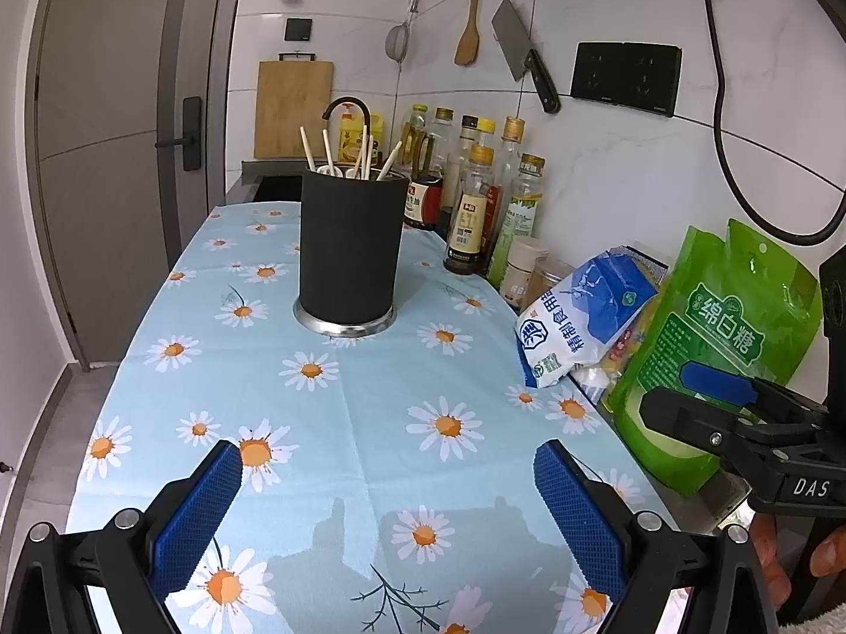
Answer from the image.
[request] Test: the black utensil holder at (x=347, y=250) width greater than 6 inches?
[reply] No.
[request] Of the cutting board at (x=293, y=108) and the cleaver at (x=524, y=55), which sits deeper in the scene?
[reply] That would be the cutting board.
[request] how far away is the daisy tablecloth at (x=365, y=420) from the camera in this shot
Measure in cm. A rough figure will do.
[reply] It's 29 centimeters away.
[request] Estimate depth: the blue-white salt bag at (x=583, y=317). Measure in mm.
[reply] It's about 352 millimeters away.
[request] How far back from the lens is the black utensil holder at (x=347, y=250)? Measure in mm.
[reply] That's 339 millimeters.
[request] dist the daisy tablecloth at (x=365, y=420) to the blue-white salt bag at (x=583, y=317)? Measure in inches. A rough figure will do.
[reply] Best guess: 10 inches.
